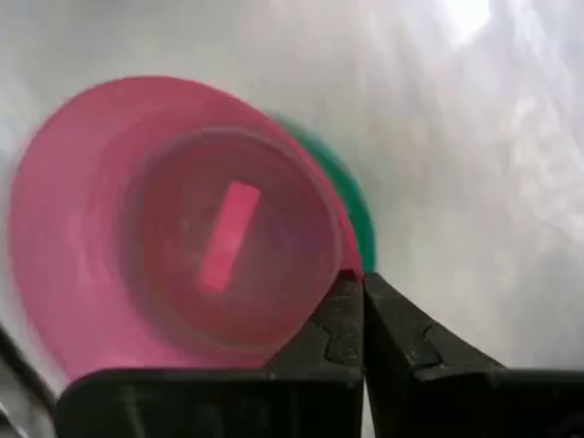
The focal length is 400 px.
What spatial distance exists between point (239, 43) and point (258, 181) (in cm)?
9.9

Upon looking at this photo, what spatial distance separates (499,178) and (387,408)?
0.14 metres

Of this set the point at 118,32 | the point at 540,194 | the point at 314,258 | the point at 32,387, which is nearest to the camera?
the point at 314,258

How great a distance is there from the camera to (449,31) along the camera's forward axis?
0.17 m

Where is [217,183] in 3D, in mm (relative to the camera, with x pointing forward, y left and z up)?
(144, 27, 13)

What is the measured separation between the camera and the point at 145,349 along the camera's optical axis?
0.14 metres

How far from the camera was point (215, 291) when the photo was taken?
14.6 centimetres

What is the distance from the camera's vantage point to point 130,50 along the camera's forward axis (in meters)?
0.22

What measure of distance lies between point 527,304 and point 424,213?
66 millimetres

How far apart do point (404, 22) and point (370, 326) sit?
0.15 m

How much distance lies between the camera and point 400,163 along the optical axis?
0.19m

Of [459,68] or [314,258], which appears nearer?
[314,258]

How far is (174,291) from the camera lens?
148mm

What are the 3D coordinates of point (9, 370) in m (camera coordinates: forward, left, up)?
(0.313, 0.215, -0.116)

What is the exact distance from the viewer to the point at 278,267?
0.14 metres

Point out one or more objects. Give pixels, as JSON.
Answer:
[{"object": "green bowl", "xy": [354, 219]}]

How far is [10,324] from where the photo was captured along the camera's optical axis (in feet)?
1.01

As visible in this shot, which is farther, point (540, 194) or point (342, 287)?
point (540, 194)
